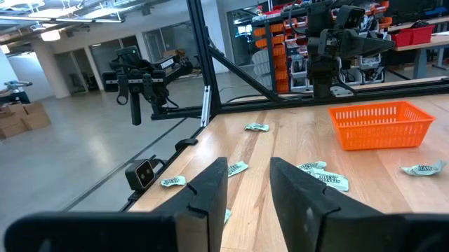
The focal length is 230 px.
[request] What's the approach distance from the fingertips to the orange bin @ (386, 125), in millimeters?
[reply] About 269 mm.
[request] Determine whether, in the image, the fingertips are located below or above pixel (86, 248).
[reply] The fingertips appear above pixel (86, 248) in the image.
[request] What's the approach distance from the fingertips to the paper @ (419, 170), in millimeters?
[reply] About 196 mm.
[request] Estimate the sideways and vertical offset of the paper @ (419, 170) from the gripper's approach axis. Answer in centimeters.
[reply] Go 27.6 cm to the right and 12.2 cm down.
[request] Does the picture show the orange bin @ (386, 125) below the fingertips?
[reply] No.
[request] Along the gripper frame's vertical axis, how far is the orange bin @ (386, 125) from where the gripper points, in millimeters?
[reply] The gripper should go 78 mm down.
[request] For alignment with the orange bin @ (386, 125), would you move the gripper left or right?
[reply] right
